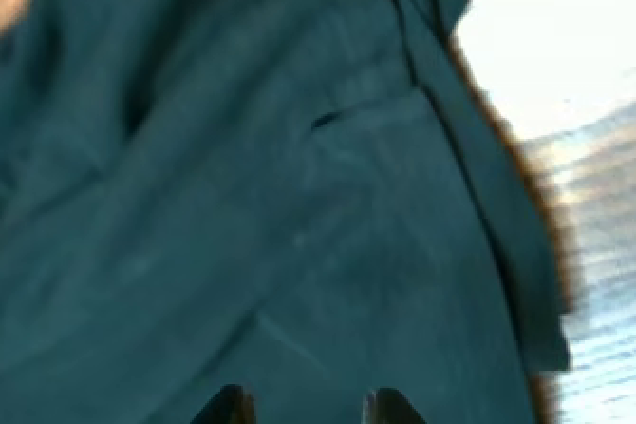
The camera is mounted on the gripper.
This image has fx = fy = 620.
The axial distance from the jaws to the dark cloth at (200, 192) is 123 millimeters.
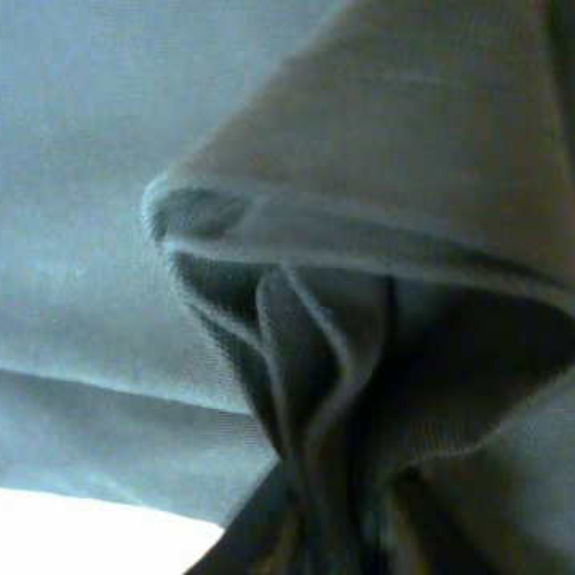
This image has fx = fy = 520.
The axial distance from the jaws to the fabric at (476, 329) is 16 millimeters.
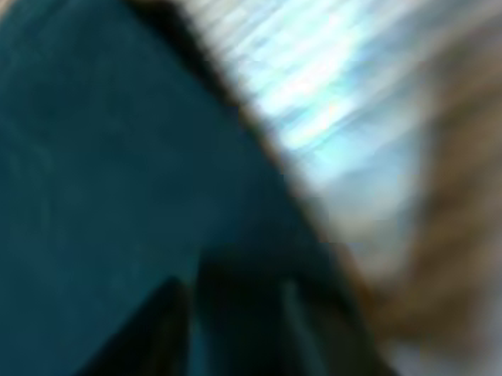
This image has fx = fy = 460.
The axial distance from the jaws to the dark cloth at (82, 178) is 27 millimeters.
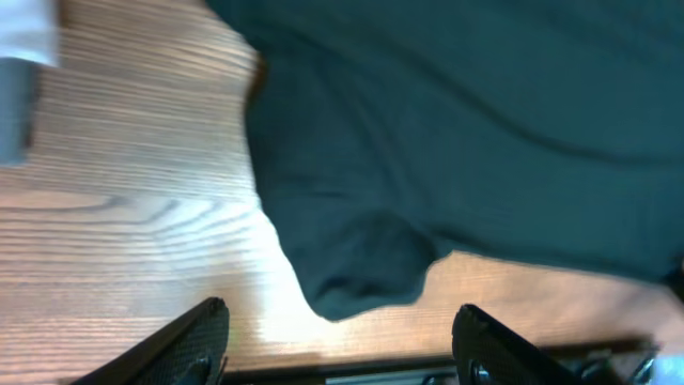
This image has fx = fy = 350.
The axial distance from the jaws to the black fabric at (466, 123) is 210 millimeters.
